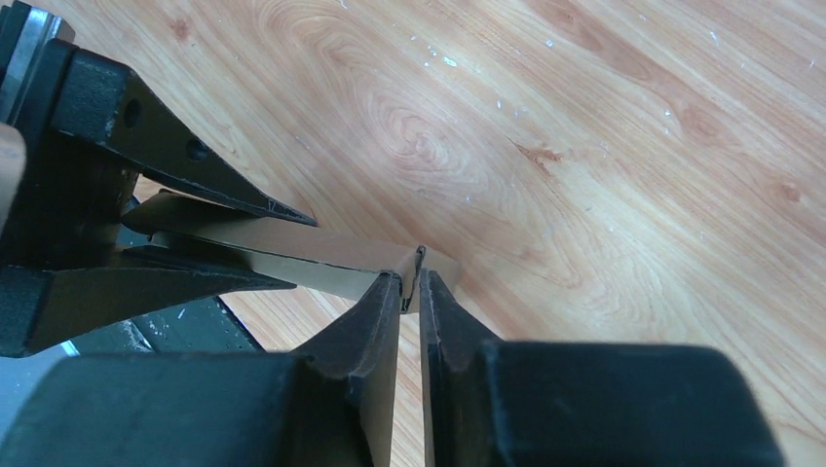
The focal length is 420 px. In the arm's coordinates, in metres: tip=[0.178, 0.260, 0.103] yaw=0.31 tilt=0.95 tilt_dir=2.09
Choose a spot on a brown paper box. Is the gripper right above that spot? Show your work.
Brown paper box: at (331, 262)
Where the gripper would land: (445, 269)
Gap right in the picture ~ -0.025 m
Gap up in the picture ~ 0.007 m
Picture right, in the arm's axes = (cos(yaw), sin(yaw)) = (cos(0.31), sin(0.31)) = (0.952, 0.305)
Picture up, in the arm's axes = (-sin(yaw), cos(yaw)) = (-0.305, 0.952)
Move = gap right * picture right + gap up * picture up = -0.025 * (0.952, 0.305) + 0.007 * (-0.305, 0.952) = (-0.026, -0.001) m
Target = tip + move = (0.178, 0.260) + (-0.026, -0.001) = (0.152, 0.259) m
Length of the move = sqrt((-0.026)**2 + (-0.001)**2) = 0.026 m
Lined up (within 0.02 m)? 0.026 >= 0.02, so no
